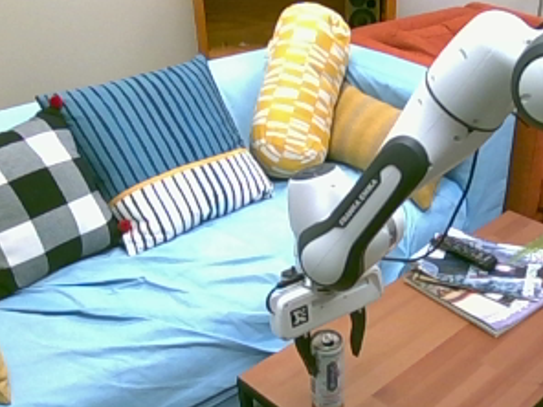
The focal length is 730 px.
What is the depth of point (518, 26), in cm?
80.3
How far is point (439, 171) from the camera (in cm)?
89.5
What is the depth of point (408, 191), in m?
0.89
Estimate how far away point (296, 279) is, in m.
1.12
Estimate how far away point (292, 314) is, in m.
1.12
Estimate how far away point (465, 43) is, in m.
0.82
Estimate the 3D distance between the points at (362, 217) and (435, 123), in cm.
14.9
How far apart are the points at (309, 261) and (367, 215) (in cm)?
11.2
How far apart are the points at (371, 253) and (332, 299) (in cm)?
19.5
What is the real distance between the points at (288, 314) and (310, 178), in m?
0.21
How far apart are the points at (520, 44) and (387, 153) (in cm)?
19.4
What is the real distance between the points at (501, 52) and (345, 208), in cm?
26.9
